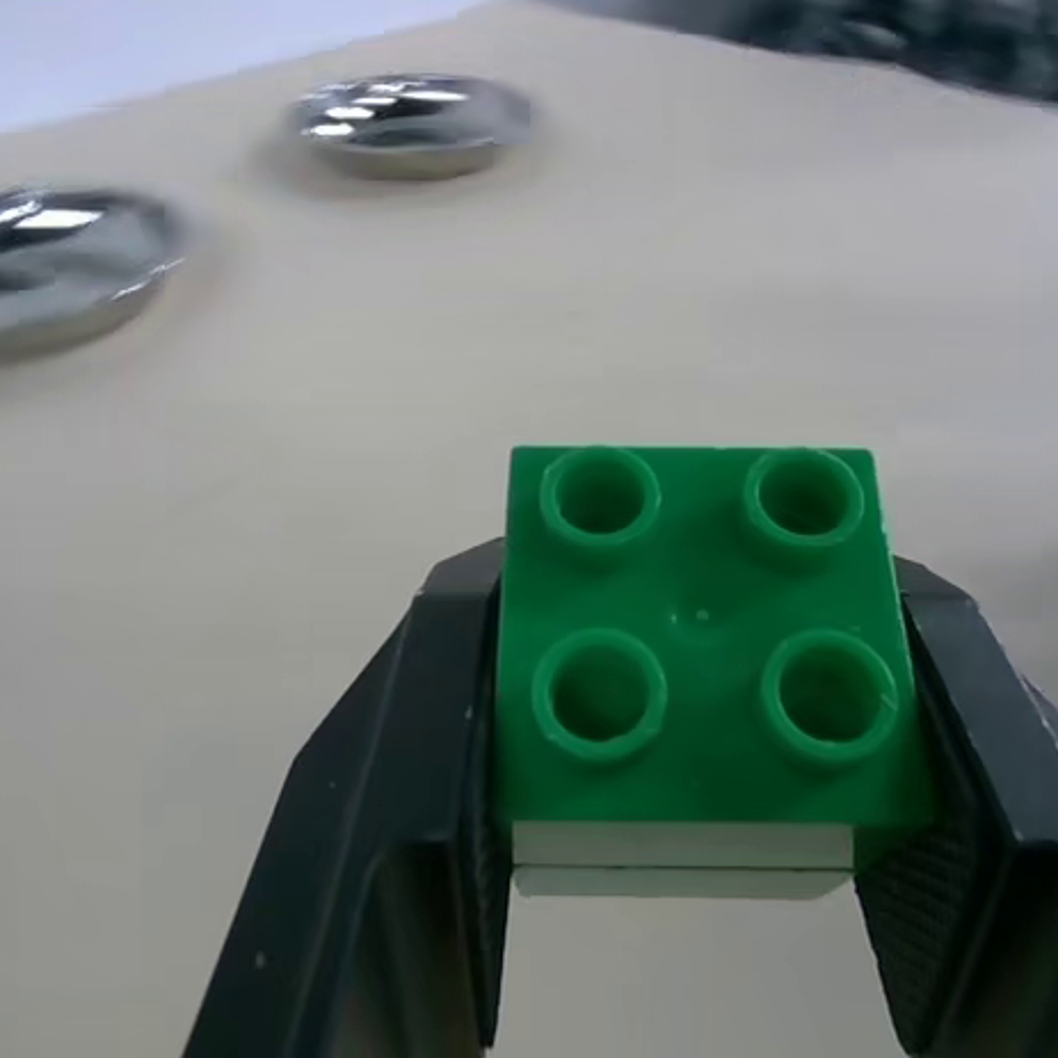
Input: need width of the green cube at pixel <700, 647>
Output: 3.3 cm.
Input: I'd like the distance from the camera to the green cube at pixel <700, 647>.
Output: 7.1 cm.
